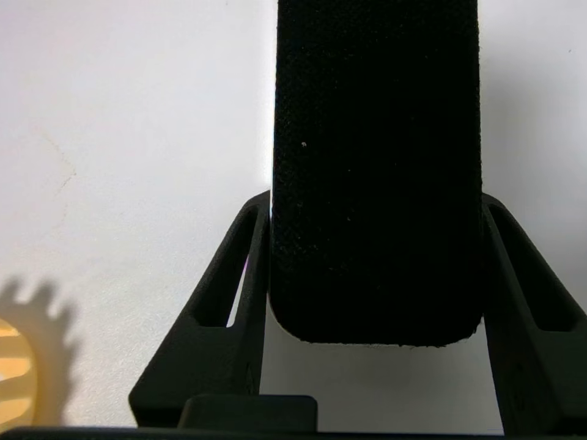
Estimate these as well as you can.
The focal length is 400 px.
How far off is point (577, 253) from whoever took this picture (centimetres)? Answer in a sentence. From the viewpoint of this photo, point (577, 253) is 13.0 cm away.
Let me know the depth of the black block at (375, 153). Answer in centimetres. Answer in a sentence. From where the picture was taken, the black block at (375, 153) is about 9.4 cm away.
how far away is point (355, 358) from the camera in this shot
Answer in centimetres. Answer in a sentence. In camera coordinates, point (355, 358) has a depth of 12.6 cm.
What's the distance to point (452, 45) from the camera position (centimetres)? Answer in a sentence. The distance between the lens and point (452, 45) is 9.2 cm.
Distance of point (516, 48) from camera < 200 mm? Yes
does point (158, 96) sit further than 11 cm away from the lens Yes
